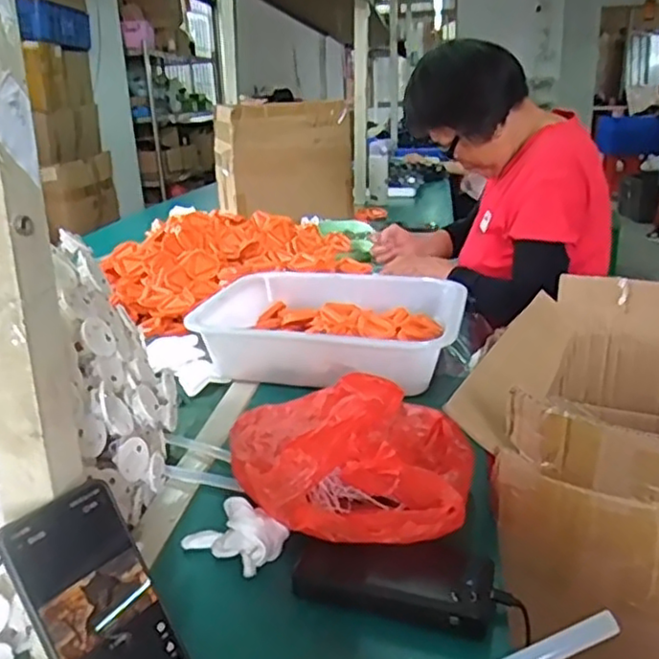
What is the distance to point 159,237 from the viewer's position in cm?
144.0

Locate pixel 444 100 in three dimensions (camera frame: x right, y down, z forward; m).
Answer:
(0.213, -0.424, 1.223)

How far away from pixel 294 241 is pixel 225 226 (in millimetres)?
165

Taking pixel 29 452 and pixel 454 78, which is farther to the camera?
pixel 454 78

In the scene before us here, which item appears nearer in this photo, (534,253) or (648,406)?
(648,406)

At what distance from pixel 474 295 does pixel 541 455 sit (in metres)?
0.651

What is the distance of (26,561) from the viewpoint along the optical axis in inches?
15.89

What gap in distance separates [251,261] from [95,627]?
1.026 meters

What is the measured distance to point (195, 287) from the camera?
1.262 m

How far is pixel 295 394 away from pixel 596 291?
44.9 centimetres

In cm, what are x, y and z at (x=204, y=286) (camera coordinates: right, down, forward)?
(-24.1, -8.2, 127.7)

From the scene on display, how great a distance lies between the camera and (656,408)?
3.111 feet

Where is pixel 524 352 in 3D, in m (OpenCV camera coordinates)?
(0.239, 0.029, 0.811)

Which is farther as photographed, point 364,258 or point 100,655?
point 364,258

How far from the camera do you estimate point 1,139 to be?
36.9cm

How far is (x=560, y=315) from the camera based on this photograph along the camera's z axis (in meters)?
0.931

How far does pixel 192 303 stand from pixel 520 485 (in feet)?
2.565

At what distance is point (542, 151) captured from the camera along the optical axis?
3.751ft

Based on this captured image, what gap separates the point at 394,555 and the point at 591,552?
0.604 ft

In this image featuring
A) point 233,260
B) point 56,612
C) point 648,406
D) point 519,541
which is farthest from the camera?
point 233,260

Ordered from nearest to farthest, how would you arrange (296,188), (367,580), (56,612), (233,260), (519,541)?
(56,612)
(367,580)
(519,541)
(233,260)
(296,188)

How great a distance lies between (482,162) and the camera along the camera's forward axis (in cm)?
125.3

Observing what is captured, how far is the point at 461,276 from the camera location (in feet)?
4.055
